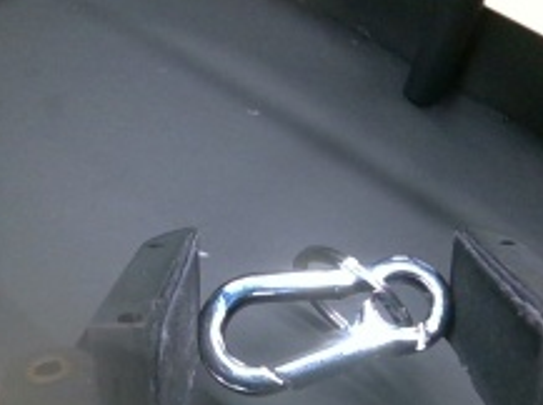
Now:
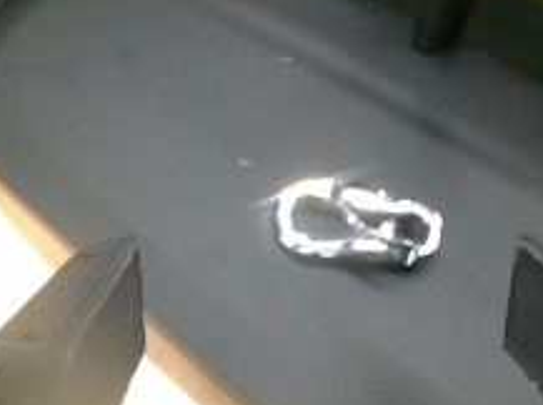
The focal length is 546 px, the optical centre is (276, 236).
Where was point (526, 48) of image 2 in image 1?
[541, 106]
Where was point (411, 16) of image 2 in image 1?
[402, 58]
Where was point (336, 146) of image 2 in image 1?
[313, 227]
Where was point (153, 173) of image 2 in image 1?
[83, 264]
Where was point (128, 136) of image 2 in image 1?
[54, 213]
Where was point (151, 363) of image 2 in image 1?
out of view
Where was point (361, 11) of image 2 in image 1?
[343, 50]
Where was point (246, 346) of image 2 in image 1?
out of view
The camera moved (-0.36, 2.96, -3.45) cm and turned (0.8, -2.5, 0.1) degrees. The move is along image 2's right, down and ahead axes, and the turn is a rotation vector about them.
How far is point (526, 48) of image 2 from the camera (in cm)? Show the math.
In image 1: (541, 106)
Lens distortion: small
Corrected for the turn = (541, 106) rotated by (-0.8, 2.5, -0.1) degrees = (570, 111)
Disparity in y = 111 − 48 = 63 px
Pixels from centre = 111 − 236 = -125 px
Depth = (focal length × move down − pixels from centre × move ahead) ÷ disparity = (546 × 2.96 − (-125) × (-3.45)) ÷ 63 = (1616.16 − 431.25) ÷ 63 = 1184.91 ÷ 63 = 18.8 cm
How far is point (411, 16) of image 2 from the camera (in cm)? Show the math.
In image 1: (402, 58)
Lens distortion: small
Corrected for the turn = (402, 58) rotated by (-0.8, 2.5, -0.1) degrees = (426, 64)
Disparity in y = 64 − 16 = 48 px
Pixels from centre = 64 − 236 = -172 px
Depth = (focal length × move down − pixels from centre × move ahead) ÷ disparity = (546 × 2.96 − (-172) × (-3.45)) ÷ 48 = (1616.16 − 593.4) ÷ 48 = 1022.76 ÷ 48 = 21.3 cm
